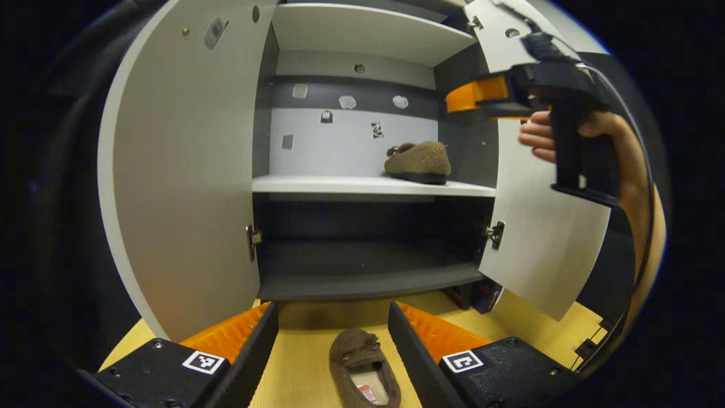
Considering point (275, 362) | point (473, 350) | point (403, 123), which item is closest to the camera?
point (473, 350)

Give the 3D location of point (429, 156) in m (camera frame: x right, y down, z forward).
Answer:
(0.119, -0.094, 0.378)

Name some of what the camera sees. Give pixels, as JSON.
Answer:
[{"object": "wooden floor", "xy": [297, 403]}]

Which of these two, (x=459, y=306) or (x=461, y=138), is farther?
(x=461, y=138)

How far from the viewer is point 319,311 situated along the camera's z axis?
0.43 meters

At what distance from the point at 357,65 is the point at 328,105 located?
0.17 m

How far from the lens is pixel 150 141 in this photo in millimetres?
79

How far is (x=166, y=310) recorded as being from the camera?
8.7 cm

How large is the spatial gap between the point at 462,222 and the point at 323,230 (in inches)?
14.08

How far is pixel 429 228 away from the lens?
2.175 ft

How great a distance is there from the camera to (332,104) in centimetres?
53.9

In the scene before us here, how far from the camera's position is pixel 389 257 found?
48.6 cm

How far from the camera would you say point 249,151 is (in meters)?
0.28

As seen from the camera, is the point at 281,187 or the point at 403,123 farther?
the point at 403,123

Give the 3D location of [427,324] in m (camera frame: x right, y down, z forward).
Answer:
(0.041, 0.080, 0.112)

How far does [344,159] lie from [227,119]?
0.41 metres

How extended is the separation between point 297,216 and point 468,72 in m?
0.62

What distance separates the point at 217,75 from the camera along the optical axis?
141mm
